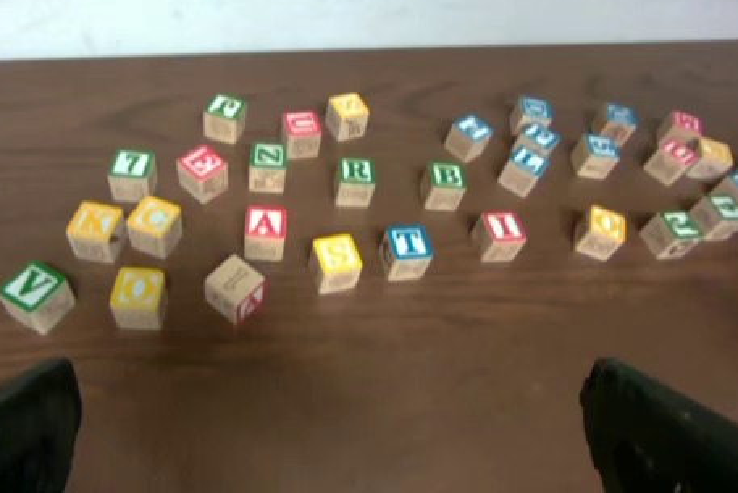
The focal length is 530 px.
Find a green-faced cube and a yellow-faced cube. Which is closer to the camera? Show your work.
Green-faced cube: pixel (357, 170), depth ≈ 43.9 cm
Yellow-faced cube: pixel (138, 293), depth ≈ 34.1 cm
Comparison: 34.1 < 43.9
Closer: yellow-faced cube
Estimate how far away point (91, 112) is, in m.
0.483
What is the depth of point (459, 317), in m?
0.398
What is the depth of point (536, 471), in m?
0.334
